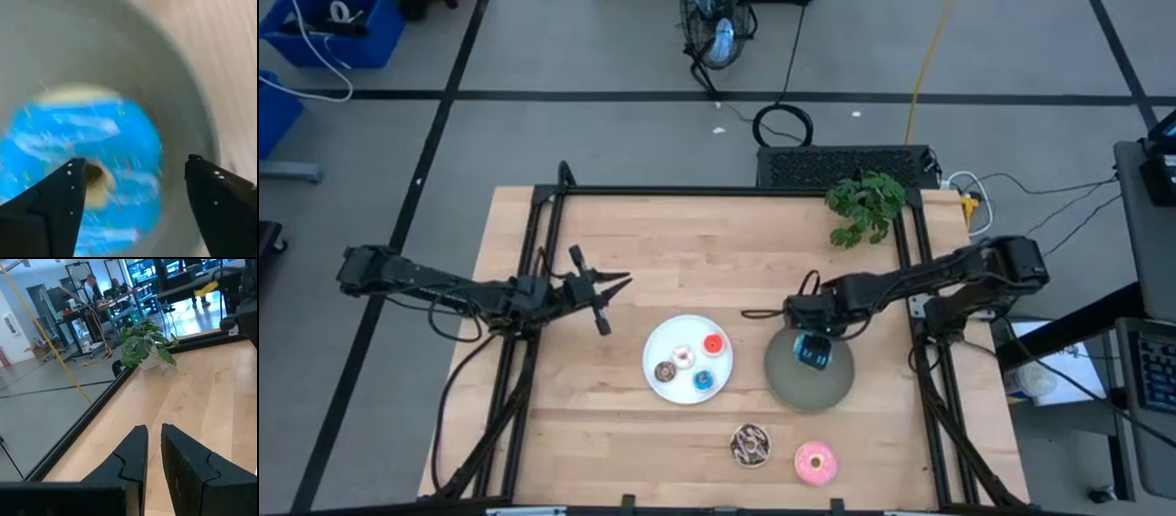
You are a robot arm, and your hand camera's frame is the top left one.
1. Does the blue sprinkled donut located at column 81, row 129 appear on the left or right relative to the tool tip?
left
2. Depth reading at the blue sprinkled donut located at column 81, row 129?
10.1cm
